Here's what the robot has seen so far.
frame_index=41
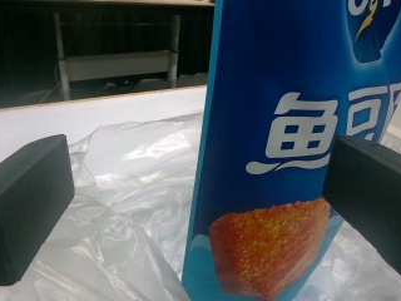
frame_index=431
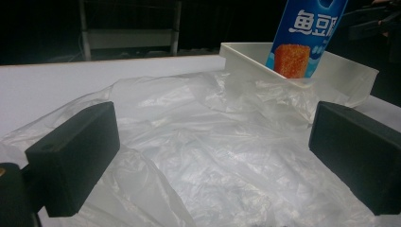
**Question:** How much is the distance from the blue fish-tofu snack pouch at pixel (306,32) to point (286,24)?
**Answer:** 0.040 m

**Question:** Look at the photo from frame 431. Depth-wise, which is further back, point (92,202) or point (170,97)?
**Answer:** point (170,97)

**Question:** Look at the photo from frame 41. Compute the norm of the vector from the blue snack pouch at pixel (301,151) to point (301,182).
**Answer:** 0.016 m

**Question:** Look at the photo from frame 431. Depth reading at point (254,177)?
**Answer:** 0.236 m

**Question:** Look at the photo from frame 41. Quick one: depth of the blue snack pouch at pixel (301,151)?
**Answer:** 0.105 m

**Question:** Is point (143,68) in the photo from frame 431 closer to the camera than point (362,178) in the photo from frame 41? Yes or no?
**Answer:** no

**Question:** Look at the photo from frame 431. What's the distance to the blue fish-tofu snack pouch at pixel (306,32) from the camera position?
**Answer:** 0.365 m

